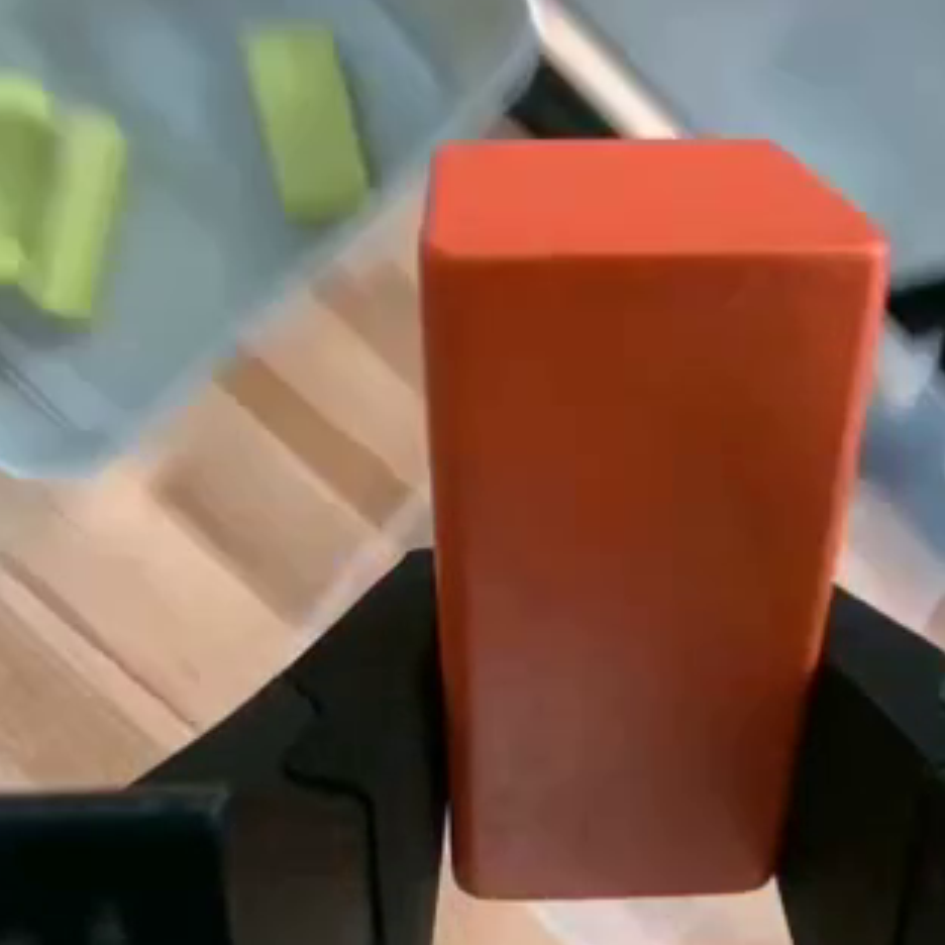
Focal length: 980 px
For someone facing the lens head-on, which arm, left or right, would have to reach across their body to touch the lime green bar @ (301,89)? Left
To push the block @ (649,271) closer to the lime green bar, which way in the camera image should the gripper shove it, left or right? Left
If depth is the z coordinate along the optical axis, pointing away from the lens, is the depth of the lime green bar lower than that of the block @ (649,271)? No
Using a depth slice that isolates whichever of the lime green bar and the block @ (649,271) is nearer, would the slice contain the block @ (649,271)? Yes
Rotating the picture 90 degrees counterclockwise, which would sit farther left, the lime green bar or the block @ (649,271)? The lime green bar
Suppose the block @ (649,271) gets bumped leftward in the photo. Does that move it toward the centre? Yes
